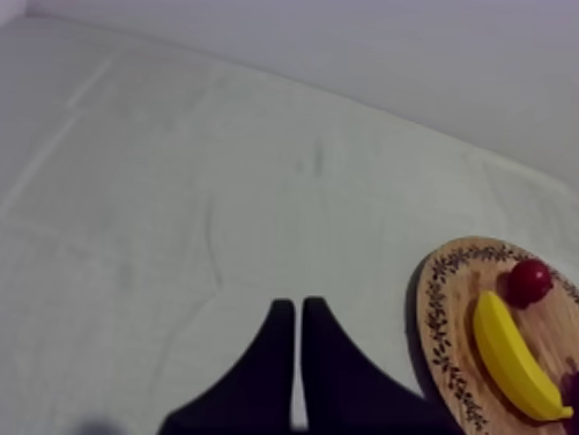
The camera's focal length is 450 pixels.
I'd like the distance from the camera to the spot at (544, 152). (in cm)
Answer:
70 centimeters
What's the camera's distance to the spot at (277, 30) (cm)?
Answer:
63 centimeters
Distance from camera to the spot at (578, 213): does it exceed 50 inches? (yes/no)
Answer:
no
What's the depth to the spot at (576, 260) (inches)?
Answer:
21 inches
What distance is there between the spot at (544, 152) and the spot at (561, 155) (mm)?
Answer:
37 millimeters
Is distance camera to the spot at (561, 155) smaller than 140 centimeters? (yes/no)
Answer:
yes
